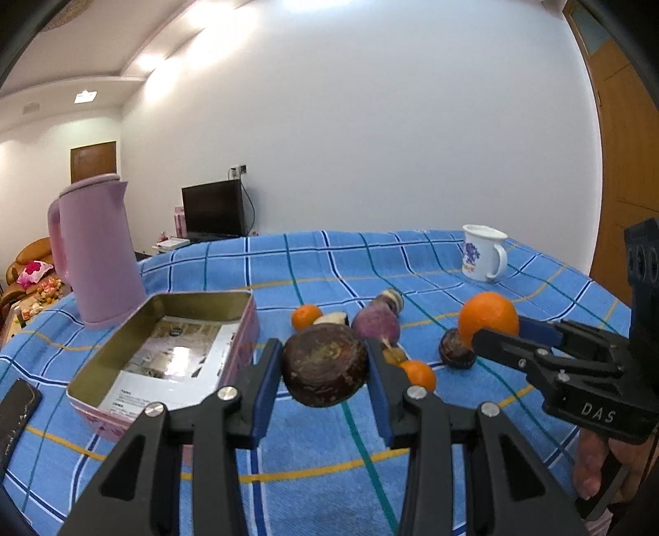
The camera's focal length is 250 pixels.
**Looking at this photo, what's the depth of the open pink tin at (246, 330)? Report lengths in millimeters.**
roughly 240 millimetres

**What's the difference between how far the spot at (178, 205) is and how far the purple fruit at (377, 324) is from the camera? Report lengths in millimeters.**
roughly 2034 millimetres

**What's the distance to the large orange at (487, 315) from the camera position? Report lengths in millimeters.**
roughly 133 millimetres

